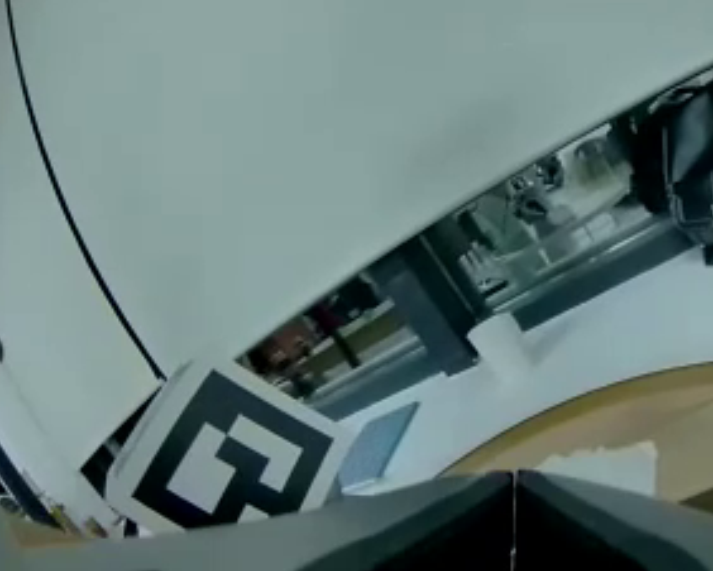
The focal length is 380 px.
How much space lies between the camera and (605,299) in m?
0.580

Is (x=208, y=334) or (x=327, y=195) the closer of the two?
(x=327, y=195)

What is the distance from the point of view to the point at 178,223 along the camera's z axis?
0.916 metres

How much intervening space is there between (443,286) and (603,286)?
0.326 meters

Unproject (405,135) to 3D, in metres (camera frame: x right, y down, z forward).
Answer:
(0.068, -0.243, 0.605)

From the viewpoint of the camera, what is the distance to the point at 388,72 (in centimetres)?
58.9

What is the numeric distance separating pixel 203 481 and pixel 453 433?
20.09 inches

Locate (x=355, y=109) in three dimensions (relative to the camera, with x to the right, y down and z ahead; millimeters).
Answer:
(-15, -291, 635)

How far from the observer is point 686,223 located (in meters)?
0.412

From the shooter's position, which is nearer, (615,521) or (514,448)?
(615,521)

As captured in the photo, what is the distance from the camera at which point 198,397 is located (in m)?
0.144

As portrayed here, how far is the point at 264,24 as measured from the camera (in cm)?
67.1

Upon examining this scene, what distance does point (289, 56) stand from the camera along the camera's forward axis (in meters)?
0.665

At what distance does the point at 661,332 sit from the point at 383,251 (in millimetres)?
475

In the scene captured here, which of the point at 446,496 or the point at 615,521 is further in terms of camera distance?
the point at 446,496

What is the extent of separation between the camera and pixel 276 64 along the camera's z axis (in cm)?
68.1

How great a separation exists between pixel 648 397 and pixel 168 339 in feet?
3.672

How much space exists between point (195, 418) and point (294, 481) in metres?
0.042

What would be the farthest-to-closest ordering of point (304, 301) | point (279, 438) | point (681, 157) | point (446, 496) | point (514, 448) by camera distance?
point (304, 301) > point (681, 157) > point (514, 448) > point (279, 438) > point (446, 496)

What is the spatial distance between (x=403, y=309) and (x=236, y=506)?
0.651 meters

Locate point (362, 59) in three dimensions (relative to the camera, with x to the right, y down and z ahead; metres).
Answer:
(-0.011, -0.369, 0.603)

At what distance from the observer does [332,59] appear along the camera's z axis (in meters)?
0.628

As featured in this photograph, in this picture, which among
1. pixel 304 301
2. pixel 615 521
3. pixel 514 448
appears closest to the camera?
pixel 615 521
